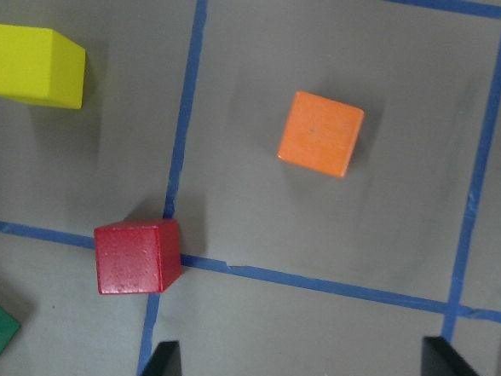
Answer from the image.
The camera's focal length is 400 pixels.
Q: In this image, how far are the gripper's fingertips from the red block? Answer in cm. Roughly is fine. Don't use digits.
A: sixteen centimetres
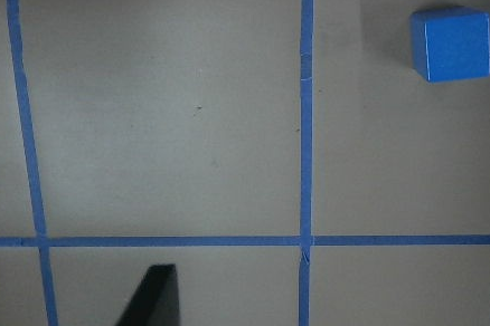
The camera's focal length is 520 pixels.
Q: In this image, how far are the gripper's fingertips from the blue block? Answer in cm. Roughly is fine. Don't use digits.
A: twenty-seven centimetres
